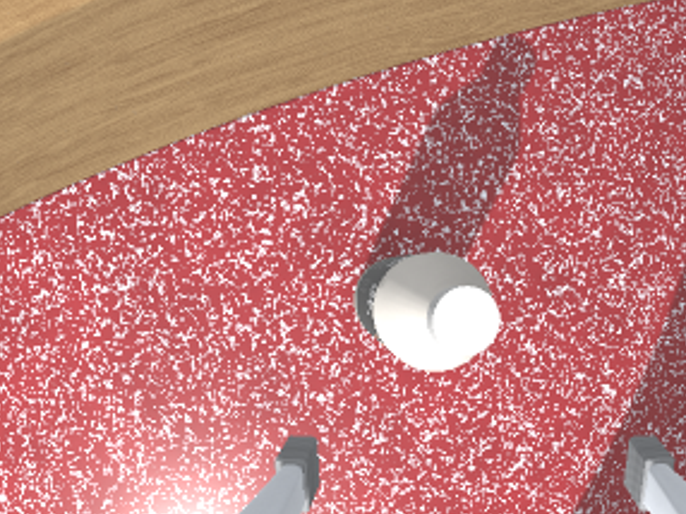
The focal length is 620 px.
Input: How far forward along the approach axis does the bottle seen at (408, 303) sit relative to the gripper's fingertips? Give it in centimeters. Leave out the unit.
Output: 13.8
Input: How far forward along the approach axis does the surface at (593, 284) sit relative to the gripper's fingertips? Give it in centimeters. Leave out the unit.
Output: 32.7
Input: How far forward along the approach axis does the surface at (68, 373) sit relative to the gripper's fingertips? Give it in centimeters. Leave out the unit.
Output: 22.6
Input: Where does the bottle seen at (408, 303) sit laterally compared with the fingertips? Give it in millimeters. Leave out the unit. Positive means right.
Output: -24
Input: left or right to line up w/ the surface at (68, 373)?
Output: left
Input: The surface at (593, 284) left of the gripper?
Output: no
